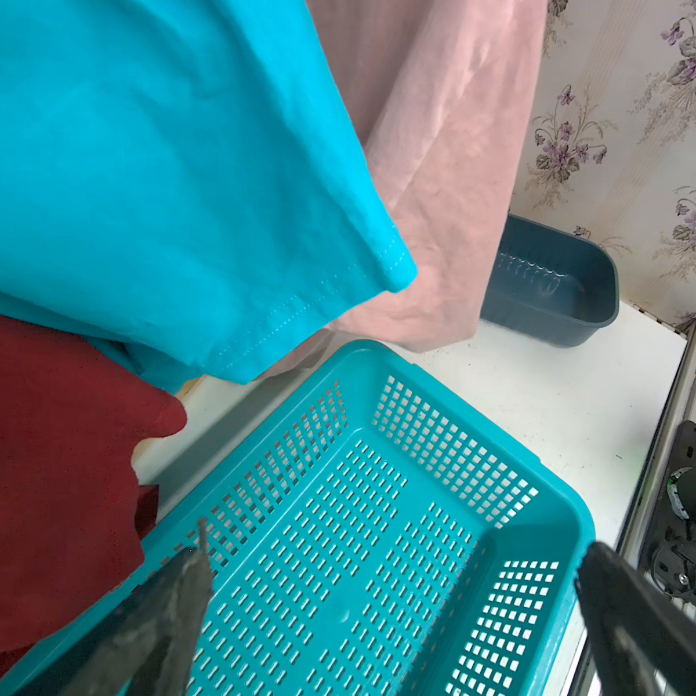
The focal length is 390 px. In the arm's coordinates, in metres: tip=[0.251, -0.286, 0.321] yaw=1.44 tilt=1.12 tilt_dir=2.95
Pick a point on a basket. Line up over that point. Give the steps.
Basket: pixel (400, 540)
Going straight down, the gripper lands at: (355, 631)
Error right in the image ≈ 0.041 m
Error up in the image ≈ 0.070 m
Image right, in the arm's axes = (cos(yaw), sin(yaw)) = (cos(1.44), sin(1.44)) = (0.130, 0.991)
Image up, in the arm's axes = (-sin(yaw), cos(yaw)) = (-0.991, 0.130)
Move = error right · image right + error up · image up = 0.041 · (0.130, 0.991) + 0.070 · (-0.991, 0.130) = (-0.064, 0.050) m
Target = tip + move = (0.251, -0.286) + (-0.064, 0.050) = (0.187, -0.236) m
Length of the move = √((-0.064)² + 0.050²) = 0.081 m
Lined up to begin with (within 0.02 m)? 0.081 ≥ 0.02, so no
